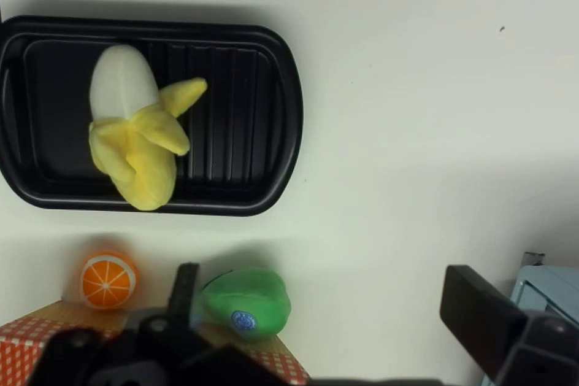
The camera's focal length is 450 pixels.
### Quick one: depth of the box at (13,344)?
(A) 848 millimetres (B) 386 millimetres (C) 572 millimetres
(B)

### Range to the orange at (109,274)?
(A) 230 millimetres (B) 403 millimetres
(B)

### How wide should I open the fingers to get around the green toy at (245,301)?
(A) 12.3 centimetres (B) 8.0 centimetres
(B)

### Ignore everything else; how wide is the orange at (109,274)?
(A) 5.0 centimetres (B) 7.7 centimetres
(A)

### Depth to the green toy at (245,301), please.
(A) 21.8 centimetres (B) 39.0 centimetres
(B)

